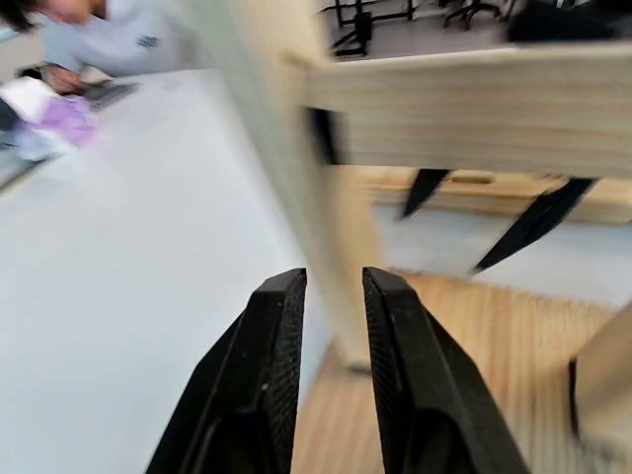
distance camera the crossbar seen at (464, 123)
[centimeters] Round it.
8 cm
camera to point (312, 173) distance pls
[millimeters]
101 mm
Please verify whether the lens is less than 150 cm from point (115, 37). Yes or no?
yes
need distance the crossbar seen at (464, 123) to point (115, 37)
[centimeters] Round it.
113 cm
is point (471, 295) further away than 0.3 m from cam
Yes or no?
no
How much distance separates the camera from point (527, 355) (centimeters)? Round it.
16 cm
